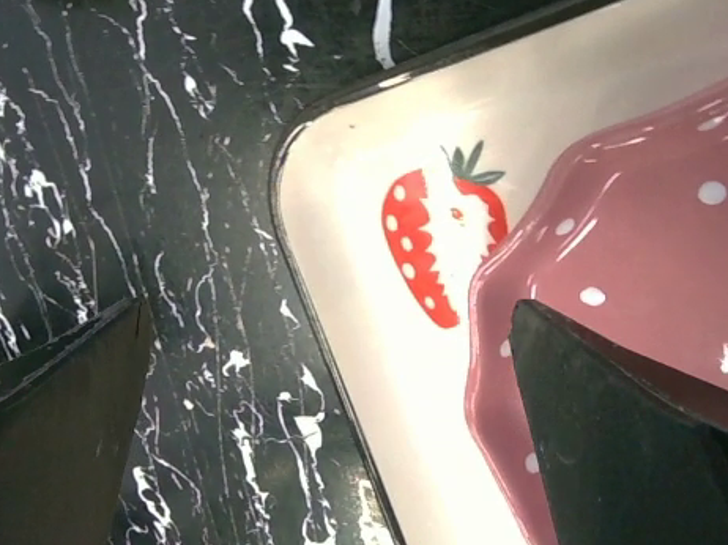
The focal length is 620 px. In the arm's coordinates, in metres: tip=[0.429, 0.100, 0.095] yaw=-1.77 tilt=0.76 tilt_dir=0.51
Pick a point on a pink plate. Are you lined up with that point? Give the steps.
Pink plate: pixel (709, 303)
Spot straight below the gripper: (450, 225)
Offset right in the picture: about 0.079 m
Offset up in the picture: about -0.004 m
Picture right, in the arm's axes = (cos(yaw), sin(yaw)) = (cos(-1.77), sin(-1.77)) = (-0.198, -0.980)
Picture up, in the arm's axes = (-sin(yaw), cos(yaw)) = (0.980, -0.198)
Move = offset right * picture right + offset up * picture up = 0.079 * (-0.198, -0.980) + (-0.004) * (0.980, -0.198) = (-0.020, -0.077) m
Goal = tip + move = (0.429, 0.100) + (-0.020, -0.077) = (0.409, 0.023) m
Length of the move = sqrt((-0.020)^2 + (-0.077)^2) = 0.080 m
Lined up (within 0.02 m)? 0.080 >= 0.02, so no
